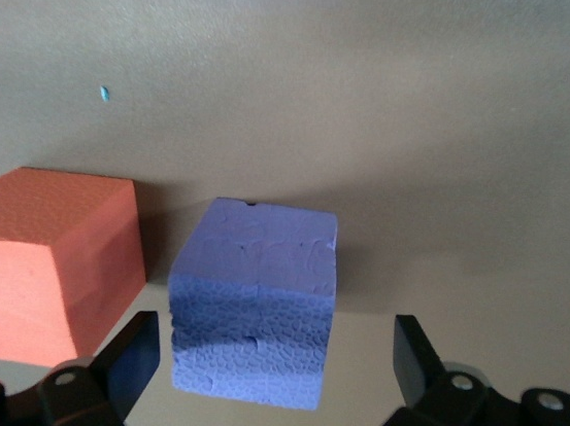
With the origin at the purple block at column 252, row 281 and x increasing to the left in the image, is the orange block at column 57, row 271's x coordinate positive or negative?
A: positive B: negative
A

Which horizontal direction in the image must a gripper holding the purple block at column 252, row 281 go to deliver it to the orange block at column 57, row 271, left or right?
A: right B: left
B

